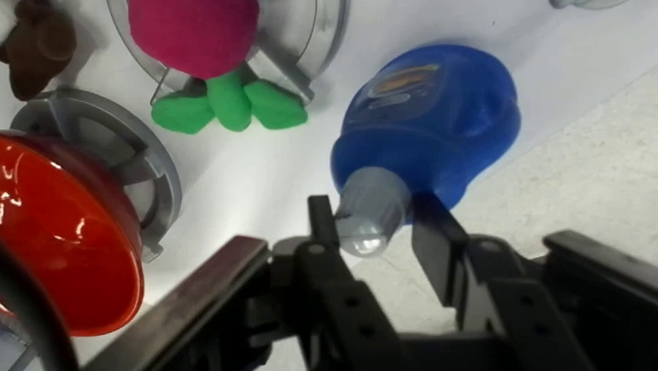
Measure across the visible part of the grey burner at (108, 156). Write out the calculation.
Actual span ≈ 12.0 cm
Edges: (44, 93), (174, 220)
Span in pixels = sqrt((174 - 44)^2 + (220 - 93)^2) = 182 px
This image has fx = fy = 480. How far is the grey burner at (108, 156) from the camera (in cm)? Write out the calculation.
Depth = focal length * actual span / span in pixels = 480 * 12.0 / 182 = 31.6 cm
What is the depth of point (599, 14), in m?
0.228
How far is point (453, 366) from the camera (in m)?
0.088
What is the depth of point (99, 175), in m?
0.286
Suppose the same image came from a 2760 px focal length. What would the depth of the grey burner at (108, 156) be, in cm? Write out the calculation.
Depth = focal length * actual span / span in pixels = 2760 * 12.0 / 182 = 182.0 cm
